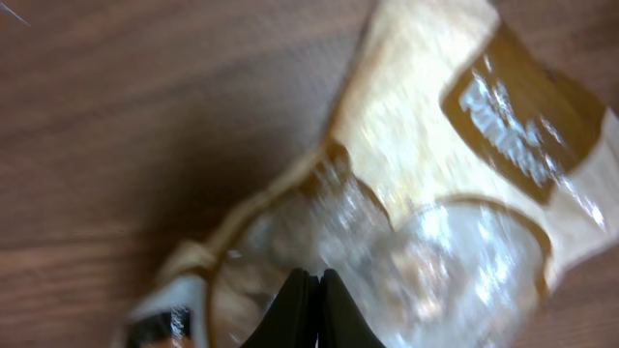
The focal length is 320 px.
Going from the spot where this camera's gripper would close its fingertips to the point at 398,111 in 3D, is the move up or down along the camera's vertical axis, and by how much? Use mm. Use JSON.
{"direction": "up", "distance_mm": 59}

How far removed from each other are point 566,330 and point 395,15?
7.23 inches

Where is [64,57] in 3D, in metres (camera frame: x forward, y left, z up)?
(0.127, 0.100, 0.048)

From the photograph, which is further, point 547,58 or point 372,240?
point 547,58

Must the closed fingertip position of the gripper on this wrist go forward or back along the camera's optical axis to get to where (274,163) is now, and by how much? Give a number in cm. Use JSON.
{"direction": "forward", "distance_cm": 4.5}

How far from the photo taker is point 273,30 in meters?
0.14

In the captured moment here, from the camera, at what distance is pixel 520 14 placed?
0.15 meters

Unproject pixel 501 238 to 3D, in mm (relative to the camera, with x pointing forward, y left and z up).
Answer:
(136, -83, -28)

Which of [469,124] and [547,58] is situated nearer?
[469,124]

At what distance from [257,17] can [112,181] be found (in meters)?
0.09

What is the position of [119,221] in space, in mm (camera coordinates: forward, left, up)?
(135, 83, -20)

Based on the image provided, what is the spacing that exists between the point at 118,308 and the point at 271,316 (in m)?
0.11

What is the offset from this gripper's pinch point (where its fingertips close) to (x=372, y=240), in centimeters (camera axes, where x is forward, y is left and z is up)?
(2.9, -2.6, 0.8)

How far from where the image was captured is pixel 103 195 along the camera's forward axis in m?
0.13

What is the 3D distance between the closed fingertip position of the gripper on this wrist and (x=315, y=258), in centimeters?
2.6

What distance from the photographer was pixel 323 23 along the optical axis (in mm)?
137

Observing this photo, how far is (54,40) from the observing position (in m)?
0.13

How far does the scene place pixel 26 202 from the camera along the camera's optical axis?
13.0 centimetres

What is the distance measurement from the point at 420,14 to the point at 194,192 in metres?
0.13

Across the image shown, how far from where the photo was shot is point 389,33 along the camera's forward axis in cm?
13.7

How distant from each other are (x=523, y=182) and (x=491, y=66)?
0.169 feet

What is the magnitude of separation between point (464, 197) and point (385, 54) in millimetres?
68

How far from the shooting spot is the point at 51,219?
0.13m

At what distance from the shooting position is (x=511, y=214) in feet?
0.45
